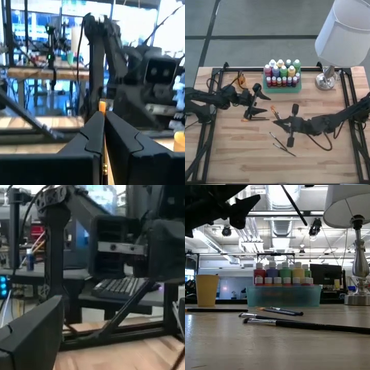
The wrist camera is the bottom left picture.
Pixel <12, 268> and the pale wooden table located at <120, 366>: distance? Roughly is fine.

About 32 in

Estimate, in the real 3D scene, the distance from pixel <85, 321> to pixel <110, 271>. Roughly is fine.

About 31 in

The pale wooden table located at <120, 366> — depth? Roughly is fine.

About 22 in

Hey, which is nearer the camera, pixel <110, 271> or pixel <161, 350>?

Pixel <110, 271>

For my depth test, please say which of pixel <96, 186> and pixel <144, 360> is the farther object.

Pixel <96, 186>

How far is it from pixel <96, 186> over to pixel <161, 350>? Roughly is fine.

About 32 in

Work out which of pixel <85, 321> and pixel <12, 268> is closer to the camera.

Pixel <85, 321>

